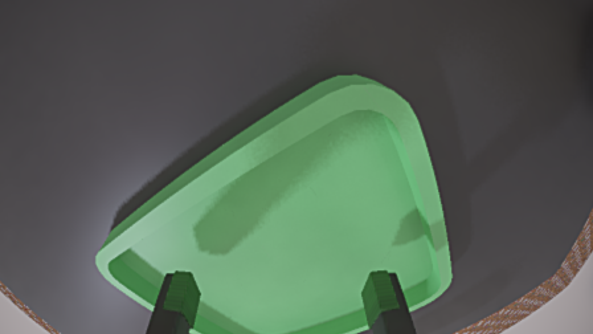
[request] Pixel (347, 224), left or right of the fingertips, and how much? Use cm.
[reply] 3 to the right
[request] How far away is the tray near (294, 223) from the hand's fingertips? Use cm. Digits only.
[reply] 3
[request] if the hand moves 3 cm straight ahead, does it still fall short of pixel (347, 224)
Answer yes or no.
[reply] No.
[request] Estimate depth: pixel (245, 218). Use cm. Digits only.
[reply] 11
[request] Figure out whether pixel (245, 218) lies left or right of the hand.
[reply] left
